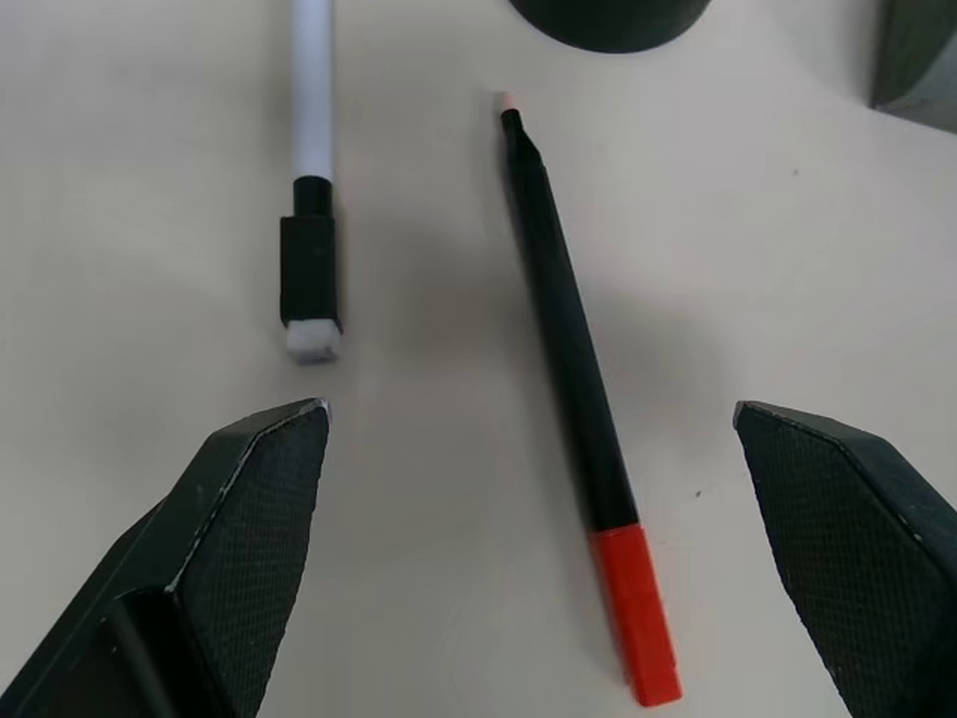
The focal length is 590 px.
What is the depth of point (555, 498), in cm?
13.3
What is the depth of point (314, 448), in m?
0.096
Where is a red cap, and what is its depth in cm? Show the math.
Position in the image: (622, 549)
Opposite edges: (614, 623), (662, 611)
Span in the image = √((662 − 614)² + (623 − 611)²) = 49 px
Actual span ≈ 1.0 cm
Distance = focal length × actual span / span in the image = 590 × 1.0 / 49 = 12.0 cm
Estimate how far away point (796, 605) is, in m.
0.084
